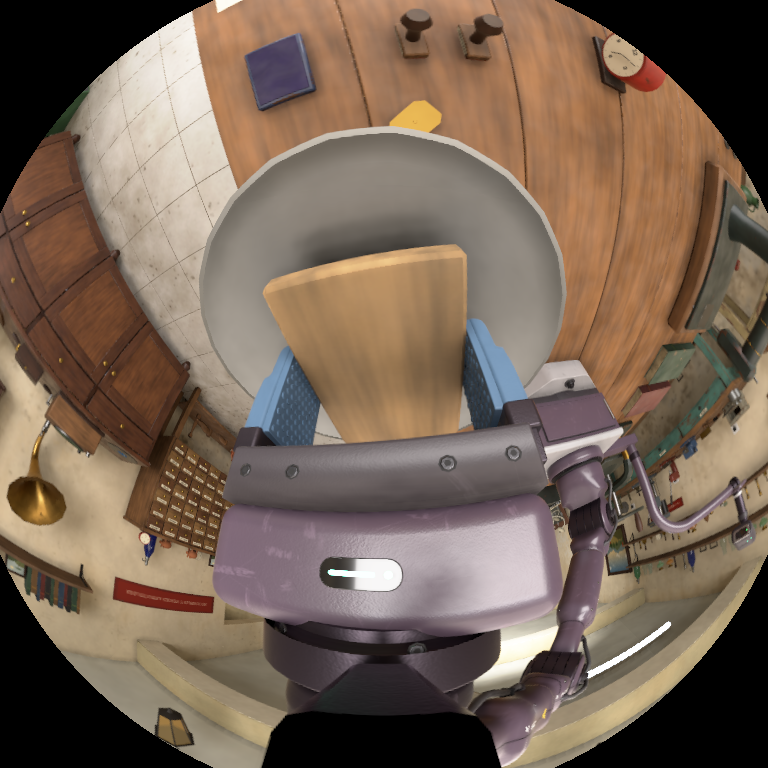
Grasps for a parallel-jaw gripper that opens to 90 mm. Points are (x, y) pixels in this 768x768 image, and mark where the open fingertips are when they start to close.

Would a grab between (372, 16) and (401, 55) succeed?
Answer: No

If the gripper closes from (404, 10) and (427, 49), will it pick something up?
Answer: Yes

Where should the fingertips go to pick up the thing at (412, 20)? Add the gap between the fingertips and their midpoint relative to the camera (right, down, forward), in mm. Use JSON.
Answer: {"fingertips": [[388, 26], [440, 34]], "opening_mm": 50, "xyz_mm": [29, -338, 57]}

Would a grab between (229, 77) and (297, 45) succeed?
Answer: No

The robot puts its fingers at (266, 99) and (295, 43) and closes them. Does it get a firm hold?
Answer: No

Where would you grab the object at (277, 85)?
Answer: [[246, 86], [318, 58]]

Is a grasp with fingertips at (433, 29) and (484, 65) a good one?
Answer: No

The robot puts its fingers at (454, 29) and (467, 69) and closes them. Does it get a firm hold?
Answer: No

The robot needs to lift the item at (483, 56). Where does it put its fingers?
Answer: [[455, 36], [508, 32]]

